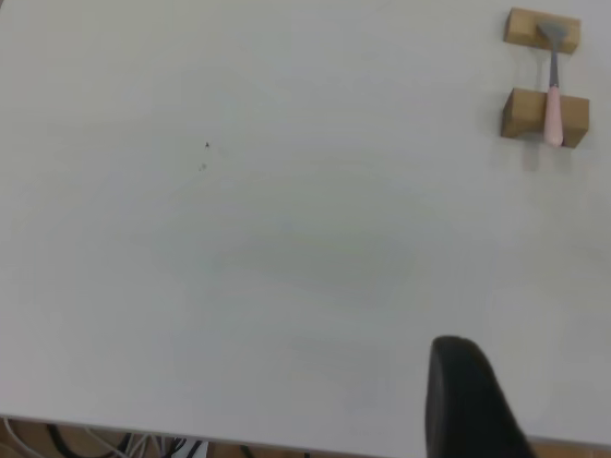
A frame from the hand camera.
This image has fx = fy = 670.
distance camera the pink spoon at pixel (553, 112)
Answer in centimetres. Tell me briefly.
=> It's 53cm away.
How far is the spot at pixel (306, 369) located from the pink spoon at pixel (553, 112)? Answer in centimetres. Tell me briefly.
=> 28cm
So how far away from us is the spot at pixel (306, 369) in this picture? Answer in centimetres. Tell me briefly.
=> I'd say 48cm.
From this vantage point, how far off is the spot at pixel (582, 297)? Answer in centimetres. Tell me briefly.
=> Roughly 51cm.
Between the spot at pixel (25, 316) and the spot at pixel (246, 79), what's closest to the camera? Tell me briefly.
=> The spot at pixel (25, 316) is closer to the camera.
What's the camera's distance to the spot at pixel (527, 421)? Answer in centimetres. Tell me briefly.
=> 47cm, roughly.
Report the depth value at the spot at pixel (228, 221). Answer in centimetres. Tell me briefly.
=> 53cm from the camera.
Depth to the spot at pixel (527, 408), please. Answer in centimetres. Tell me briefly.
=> The camera is 47cm from the spot at pixel (527, 408).
